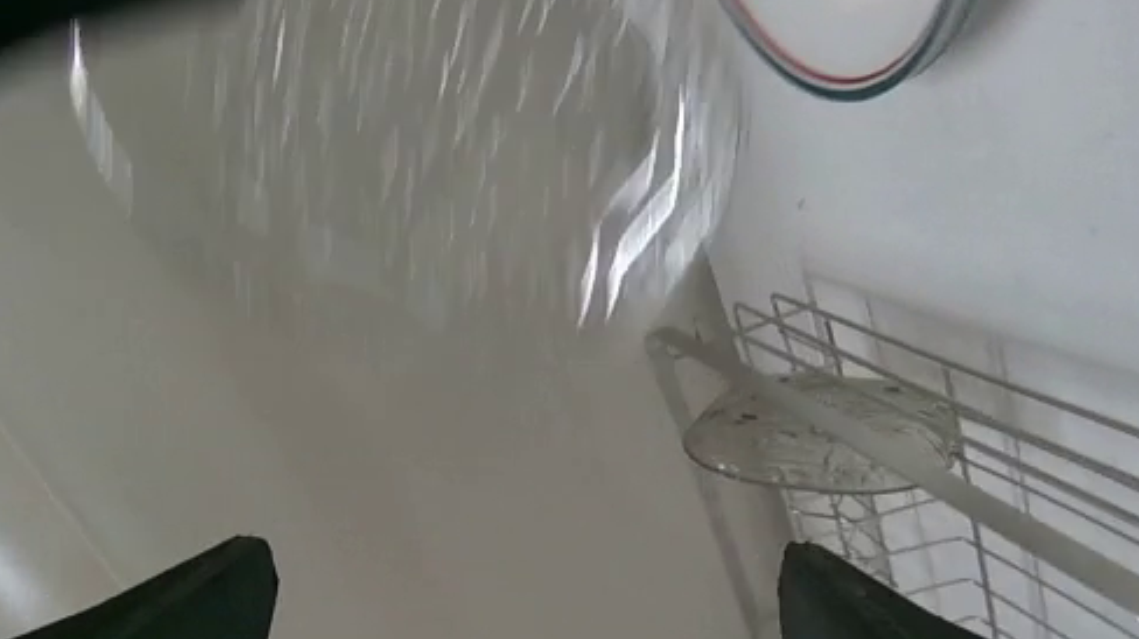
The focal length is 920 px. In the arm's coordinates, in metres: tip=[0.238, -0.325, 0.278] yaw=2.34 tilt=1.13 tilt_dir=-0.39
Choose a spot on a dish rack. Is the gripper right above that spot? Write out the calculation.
Dish rack: at (1135, 593)
Going straight down, the gripper lands: right of the image
Gap right in the image ≈ 0.066 m, ignoring height (the point only appears left of the landing spot because of the viewpoint)
Gap up in the image ≈ -0.116 m
Image right, in the arm's axes = (cos(yaw), sin(yaw)) = (cos(2.34), sin(2.34)) = (-0.696, 0.718)
Image up, in the arm's axes = (-sin(yaw), cos(yaw)) = (-0.718, -0.696)
Move = gap right * image right + gap up * image up = 0.066 * (-0.696, 0.718) + (-0.116) * (-0.718, -0.696) = (0.037, 0.128) m
New position = tip + move = (0.238, -0.325) + (0.037, 0.128) = (0.275, -0.197) m
Distance to move = sqrt(0.037^2 + 0.128^2) = 0.133 m
Lined up (within 0.02 m)? 0.133 >= 0.02, so no
